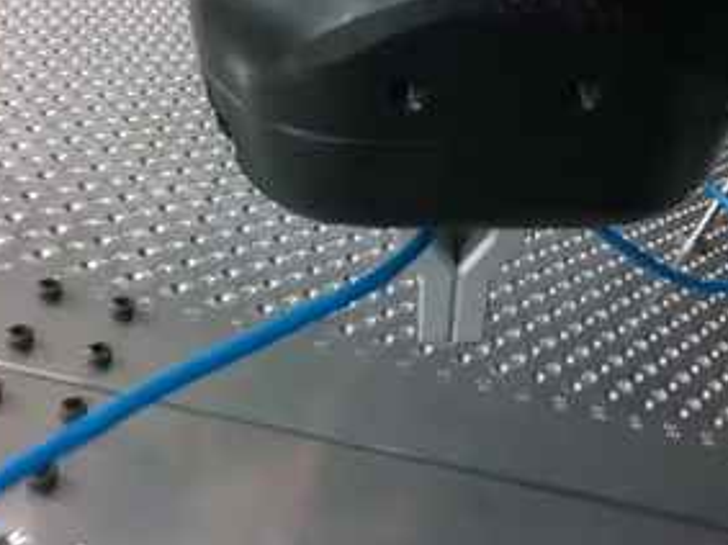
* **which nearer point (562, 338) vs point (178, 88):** Point (562, 338)
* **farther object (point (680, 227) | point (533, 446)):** Point (680, 227)
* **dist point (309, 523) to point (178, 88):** 331 millimetres
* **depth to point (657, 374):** 417 millimetres
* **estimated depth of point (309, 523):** 280 millimetres
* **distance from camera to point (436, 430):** 335 millimetres
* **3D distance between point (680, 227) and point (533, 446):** 304 millimetres
